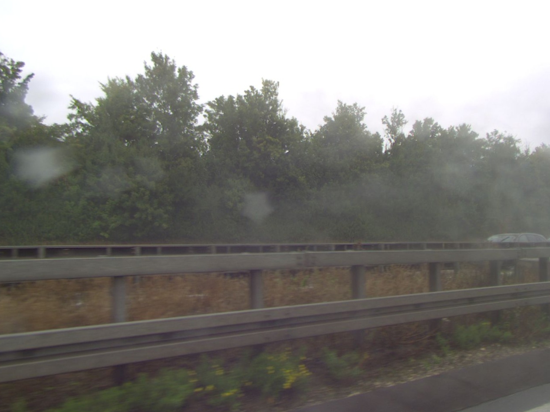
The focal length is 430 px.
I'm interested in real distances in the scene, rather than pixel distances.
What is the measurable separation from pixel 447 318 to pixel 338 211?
104ft

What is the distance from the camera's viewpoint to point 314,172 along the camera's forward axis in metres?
37.4

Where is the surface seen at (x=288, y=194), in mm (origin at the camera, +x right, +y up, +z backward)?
(1086, 918, -35034)

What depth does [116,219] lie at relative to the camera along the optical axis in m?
26.3

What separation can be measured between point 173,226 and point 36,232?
833 centimetres

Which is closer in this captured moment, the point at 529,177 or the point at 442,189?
the point at 442,189

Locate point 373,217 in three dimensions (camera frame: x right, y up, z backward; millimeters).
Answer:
(9146, -1002, -40105)

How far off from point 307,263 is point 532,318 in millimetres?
3808

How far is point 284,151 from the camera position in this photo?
3641cm

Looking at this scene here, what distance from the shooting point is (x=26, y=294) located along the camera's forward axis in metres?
4.10

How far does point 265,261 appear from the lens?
4154 millimetres

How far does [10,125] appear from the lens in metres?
25.8

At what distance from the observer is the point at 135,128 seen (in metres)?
30.7

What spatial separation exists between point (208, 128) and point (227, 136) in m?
1.90

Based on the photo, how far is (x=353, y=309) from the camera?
4.45 meters

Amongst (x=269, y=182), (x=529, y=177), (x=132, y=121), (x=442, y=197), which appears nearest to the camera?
(x=132, y=121)

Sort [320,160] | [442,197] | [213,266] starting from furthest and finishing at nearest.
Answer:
[442,197] > [320,160] > [213,266]

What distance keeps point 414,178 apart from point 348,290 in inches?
1580

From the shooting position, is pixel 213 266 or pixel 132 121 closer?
pixel 213 266

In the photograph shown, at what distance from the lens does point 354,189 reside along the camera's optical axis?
139 ft

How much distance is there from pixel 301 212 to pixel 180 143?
11.4 metres

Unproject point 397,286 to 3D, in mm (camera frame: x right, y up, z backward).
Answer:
(1679, -1069, -5883)
